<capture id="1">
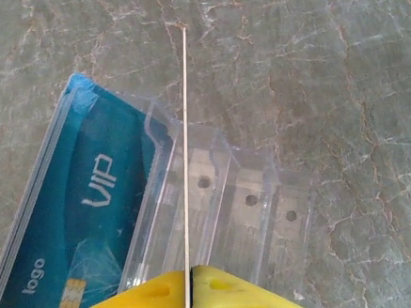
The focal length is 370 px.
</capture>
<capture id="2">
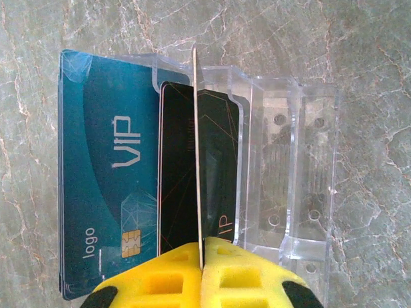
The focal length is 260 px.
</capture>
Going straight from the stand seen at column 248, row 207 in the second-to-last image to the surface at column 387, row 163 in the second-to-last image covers 89 mm.
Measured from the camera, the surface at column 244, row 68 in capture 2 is 186 mm away.
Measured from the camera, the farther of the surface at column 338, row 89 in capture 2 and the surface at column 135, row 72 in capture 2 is the surface at column 338, row 89 in capture 2.
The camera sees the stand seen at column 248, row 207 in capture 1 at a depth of 230 mm.
